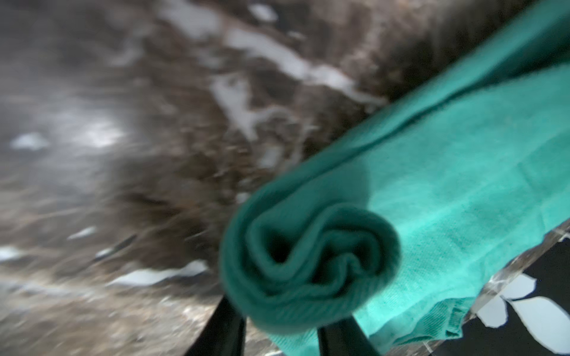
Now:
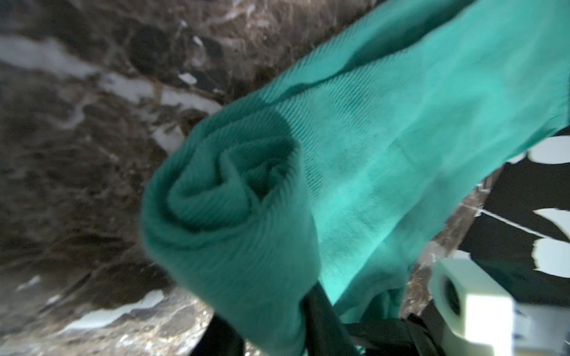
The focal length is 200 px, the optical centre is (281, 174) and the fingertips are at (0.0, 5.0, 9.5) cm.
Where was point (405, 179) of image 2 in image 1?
[515, 198]
